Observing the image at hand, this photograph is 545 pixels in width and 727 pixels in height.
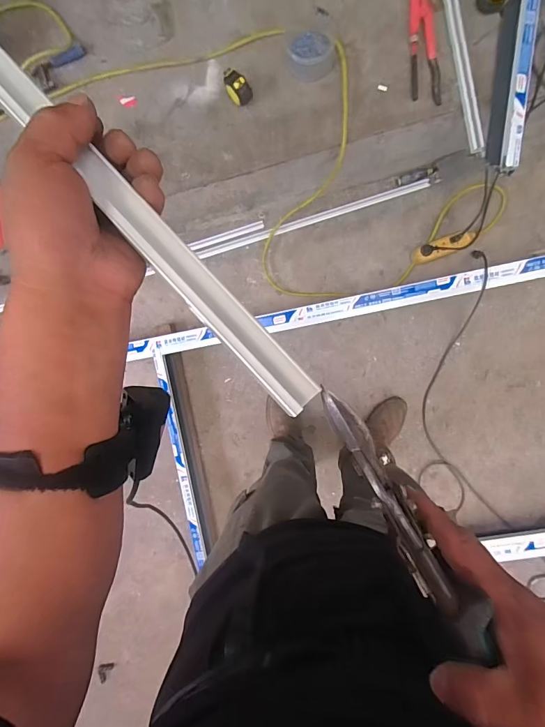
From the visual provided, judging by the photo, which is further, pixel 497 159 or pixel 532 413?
pixel 532 413

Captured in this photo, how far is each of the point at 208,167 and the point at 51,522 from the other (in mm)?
889

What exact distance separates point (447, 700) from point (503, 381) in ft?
3.640

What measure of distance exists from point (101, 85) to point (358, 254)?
78.4 cm

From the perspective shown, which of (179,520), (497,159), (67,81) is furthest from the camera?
(179,520)

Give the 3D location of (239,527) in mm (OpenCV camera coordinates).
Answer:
(-47, 232, 552)

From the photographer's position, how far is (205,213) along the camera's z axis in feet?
3.589

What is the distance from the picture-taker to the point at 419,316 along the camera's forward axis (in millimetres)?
1151

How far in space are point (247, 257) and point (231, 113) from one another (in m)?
0.385

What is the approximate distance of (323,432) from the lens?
4.043 feet

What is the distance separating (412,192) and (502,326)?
46.9 centimetres

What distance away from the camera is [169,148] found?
914mm

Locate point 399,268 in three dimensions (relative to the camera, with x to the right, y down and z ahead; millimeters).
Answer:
(377, -280, 1152)

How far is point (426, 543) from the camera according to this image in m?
0.227

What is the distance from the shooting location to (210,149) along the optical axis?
0.916m

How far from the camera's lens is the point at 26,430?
20.9 centimetres

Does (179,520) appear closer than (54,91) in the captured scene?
No

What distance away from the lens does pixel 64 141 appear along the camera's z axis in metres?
0.209

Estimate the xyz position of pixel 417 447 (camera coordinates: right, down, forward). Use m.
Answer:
(0.449, 0.259, 1.199)

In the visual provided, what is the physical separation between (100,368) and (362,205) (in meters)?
1.106

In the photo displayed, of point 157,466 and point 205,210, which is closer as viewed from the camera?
point 205,210

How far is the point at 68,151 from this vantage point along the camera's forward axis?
0.692ft

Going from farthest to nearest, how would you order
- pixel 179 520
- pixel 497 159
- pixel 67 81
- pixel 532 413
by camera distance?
pixel 179 520
pixel 532 413
pixel 67 81
pixel 497 159
